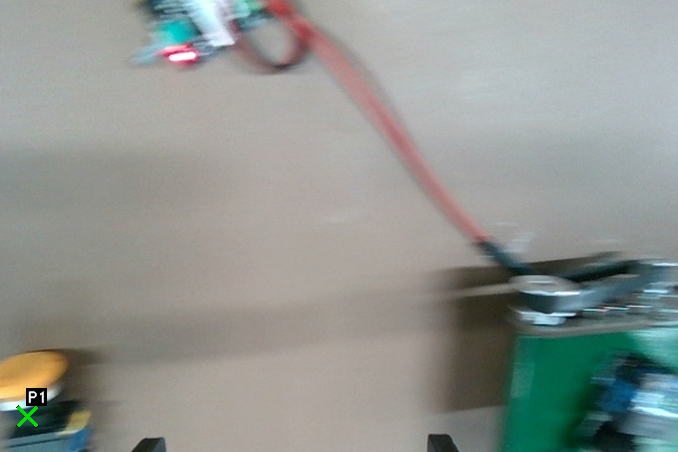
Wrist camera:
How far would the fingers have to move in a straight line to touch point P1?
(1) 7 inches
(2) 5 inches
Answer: 1
